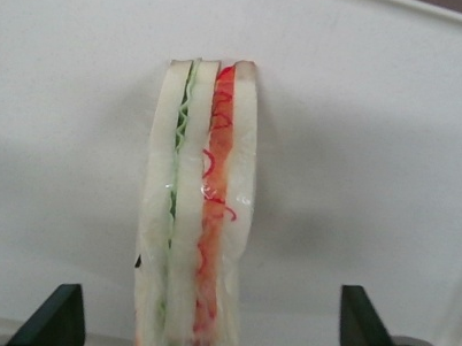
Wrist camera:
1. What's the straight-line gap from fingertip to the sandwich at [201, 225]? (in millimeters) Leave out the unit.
34
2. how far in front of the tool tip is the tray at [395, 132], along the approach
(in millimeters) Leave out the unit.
100
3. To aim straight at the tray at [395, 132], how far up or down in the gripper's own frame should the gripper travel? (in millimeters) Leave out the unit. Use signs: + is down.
-46
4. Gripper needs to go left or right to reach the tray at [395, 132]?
right
